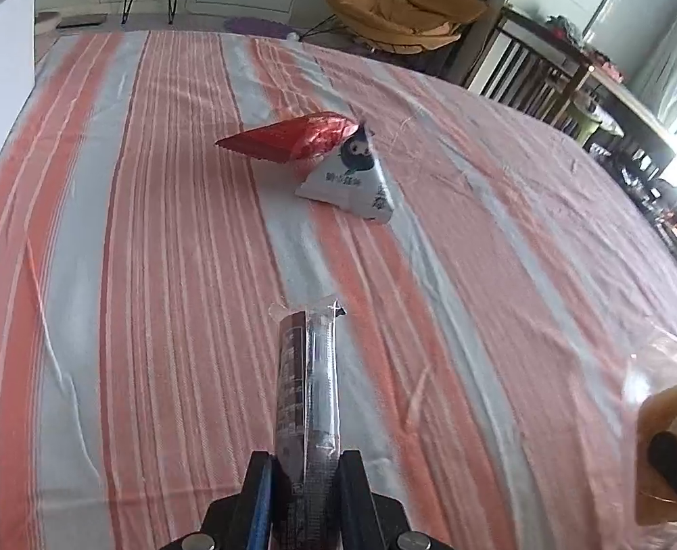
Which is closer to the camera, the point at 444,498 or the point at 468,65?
the point at 444,498

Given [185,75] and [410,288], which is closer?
[410,288]

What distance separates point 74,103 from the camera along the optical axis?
0.245 metres

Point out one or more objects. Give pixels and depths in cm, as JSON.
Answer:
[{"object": "dark snack stick", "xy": [306, 386], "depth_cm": 11.6}, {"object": "red packet", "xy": [292, 137], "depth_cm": 22.9}, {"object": "striped cloth", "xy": [163, 298], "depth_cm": 16.2}, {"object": "white triangular packet", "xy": [356, 178], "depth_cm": 23.3}]

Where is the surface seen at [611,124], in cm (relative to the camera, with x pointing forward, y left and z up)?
(166.8, -135.8, 82.3)

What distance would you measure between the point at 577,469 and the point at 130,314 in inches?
9.09

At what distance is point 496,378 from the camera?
0.199m

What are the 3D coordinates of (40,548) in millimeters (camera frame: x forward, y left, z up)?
(83, 93, -80)

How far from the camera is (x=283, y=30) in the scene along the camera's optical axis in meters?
2.024

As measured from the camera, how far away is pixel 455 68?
7.461 feet

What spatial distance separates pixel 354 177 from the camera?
233 millimetres

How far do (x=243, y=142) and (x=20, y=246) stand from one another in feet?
0.421

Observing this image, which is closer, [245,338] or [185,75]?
[245,338]

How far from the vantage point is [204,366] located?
148 mm

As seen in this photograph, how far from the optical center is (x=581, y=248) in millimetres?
357

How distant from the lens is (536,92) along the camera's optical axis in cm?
180.3

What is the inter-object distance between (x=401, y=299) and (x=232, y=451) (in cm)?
11.5

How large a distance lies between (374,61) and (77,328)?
0.504 meters
